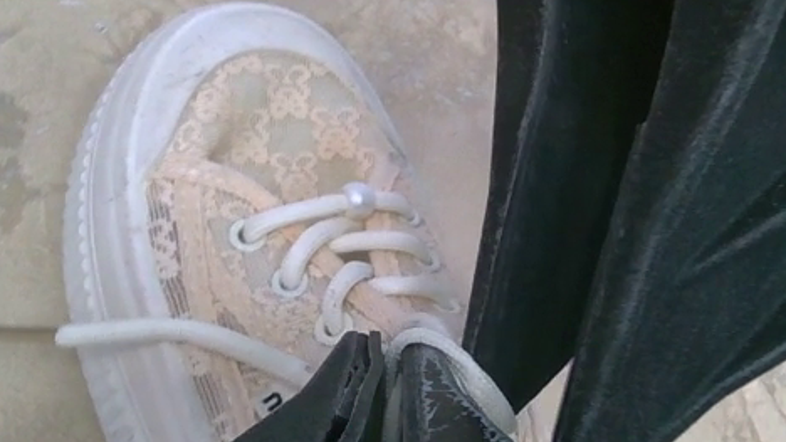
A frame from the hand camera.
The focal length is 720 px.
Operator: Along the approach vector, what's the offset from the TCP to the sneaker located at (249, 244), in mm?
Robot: 36 millimeters
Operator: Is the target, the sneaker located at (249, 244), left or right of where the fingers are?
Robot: left
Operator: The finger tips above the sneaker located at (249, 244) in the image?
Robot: no
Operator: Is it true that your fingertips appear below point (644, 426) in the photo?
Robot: no
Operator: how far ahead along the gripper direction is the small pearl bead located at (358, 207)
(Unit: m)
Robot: 0.050 meters
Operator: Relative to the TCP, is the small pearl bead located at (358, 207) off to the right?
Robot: no
